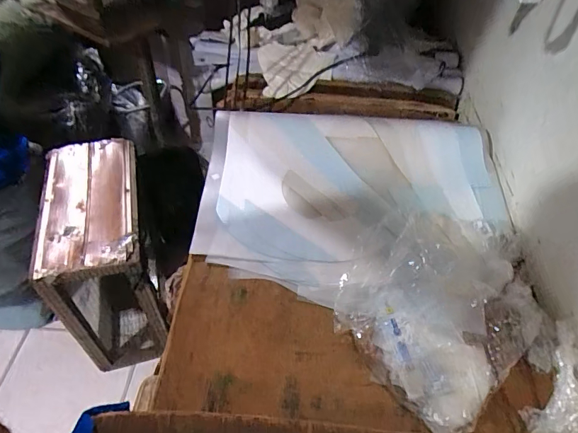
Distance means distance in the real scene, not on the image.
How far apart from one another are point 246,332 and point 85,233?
2.009 ft

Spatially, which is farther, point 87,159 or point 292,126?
point 87,159

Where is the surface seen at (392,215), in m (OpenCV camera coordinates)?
(0.182, -0.002, 0.711)

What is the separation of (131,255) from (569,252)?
88.3cm

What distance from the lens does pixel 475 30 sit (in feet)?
3.382

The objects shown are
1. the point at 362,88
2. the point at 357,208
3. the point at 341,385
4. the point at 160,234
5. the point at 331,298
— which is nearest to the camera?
the point at 341,385

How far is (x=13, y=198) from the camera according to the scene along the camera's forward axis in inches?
44.62

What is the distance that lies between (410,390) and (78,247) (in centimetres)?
81.9

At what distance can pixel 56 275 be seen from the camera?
36.10 inches

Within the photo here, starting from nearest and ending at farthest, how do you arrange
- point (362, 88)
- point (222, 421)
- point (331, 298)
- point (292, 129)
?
point (222, 421) → point (331, 298) → point (292, 129) → point (362, 88)

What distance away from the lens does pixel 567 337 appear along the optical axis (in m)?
0.577

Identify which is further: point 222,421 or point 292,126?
point 292,126

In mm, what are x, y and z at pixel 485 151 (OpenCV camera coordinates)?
(424, -140, 868)

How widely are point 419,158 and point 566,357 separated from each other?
1.499ft

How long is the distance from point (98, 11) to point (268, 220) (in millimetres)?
970

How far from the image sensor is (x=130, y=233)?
1.001 metres

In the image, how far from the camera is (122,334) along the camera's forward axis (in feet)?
4.604

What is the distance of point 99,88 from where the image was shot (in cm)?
150.2

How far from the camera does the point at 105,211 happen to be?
1064 millimetres

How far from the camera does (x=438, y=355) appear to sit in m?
0.609

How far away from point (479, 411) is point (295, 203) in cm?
45.7

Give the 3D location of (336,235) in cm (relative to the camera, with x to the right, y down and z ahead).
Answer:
(8.6, 3.4, 73.0)

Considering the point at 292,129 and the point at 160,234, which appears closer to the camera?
the point at 292,129
